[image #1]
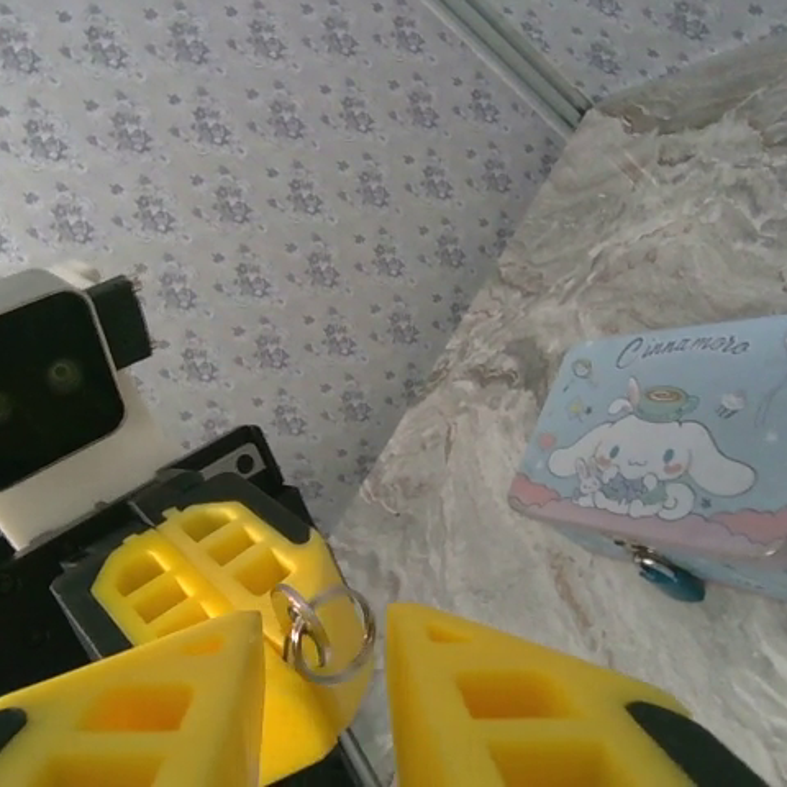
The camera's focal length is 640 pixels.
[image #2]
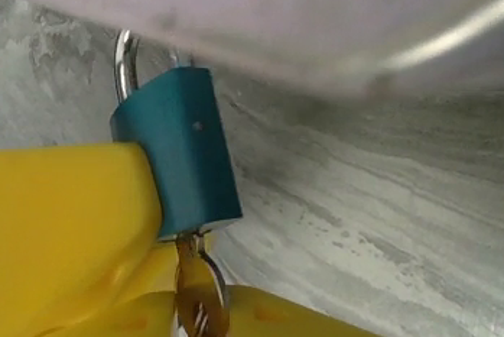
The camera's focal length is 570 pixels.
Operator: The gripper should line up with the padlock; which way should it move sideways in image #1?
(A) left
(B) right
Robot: (B) right
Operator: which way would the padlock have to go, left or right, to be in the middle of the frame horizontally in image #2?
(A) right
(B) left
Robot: (A) right
